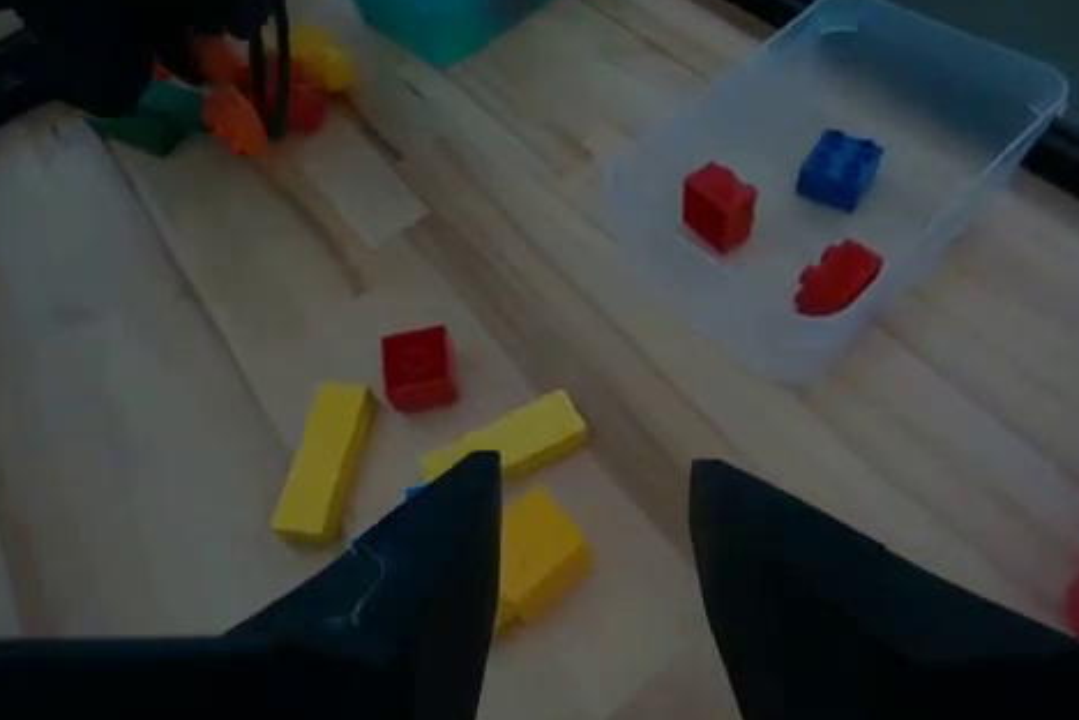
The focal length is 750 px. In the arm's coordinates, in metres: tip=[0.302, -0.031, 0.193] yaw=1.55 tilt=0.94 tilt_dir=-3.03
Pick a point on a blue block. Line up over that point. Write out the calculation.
Blue block: at (840, 167)
Spot straight below the gripper: (663, 692)
Offset right in the picture ≈ 0.112 m
Offset up in the picture ≈ 0.241 m
Picture right, in the arm's axes = (cos(yaw), sin(yaw)) = (cos(1.55), sin(1.55)) = (0.021, 1.000)
Picture up, in the arm's axes = (-sin(yaw), cos(yaw)) = (-1.000, 0.021)
Move = offset right * picture right + offset up * picture up = 0.112 * (0.021, 1.000) + 0.241 * (-1.000, 0.021) = (-0.239, 0.117) m
New position = tip + move = (0.302, -0.031) + (-0.239, 0.117) = (0.063, 0.086) m
Distance to move = sqrt((-0.239)^2 + 0.117^2) = 0.266 m
Already lined up (within 0.02 m)? 0.266 >= 0.02, so no
